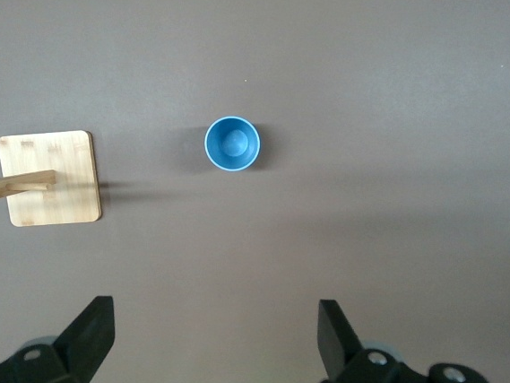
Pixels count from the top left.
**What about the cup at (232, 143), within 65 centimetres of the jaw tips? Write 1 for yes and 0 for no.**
1

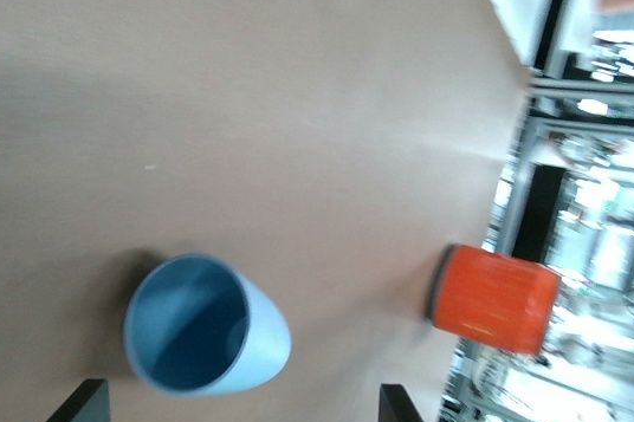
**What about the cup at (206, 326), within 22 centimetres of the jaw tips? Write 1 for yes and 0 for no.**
1

